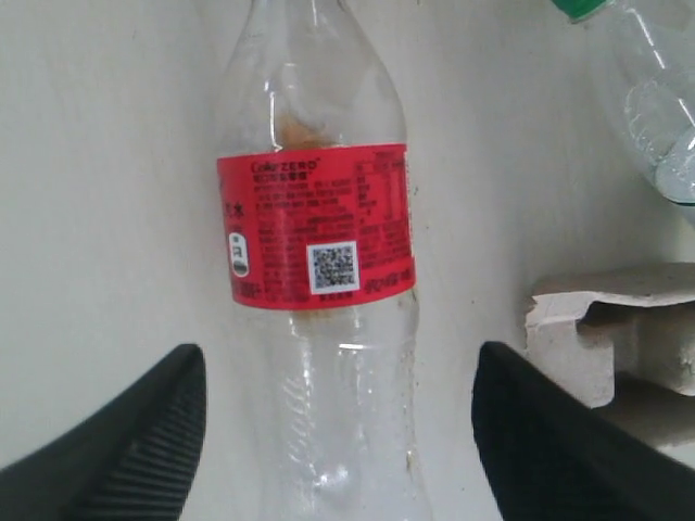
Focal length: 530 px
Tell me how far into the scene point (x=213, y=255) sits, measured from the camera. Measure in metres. I'd estimate 0.206 m.
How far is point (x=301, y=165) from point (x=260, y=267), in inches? Around 1.3 in.
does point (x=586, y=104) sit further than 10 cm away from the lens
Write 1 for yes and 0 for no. 1
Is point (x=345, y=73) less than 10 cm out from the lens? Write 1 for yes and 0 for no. 0
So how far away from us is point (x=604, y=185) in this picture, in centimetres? Approximately 23.8 cm.
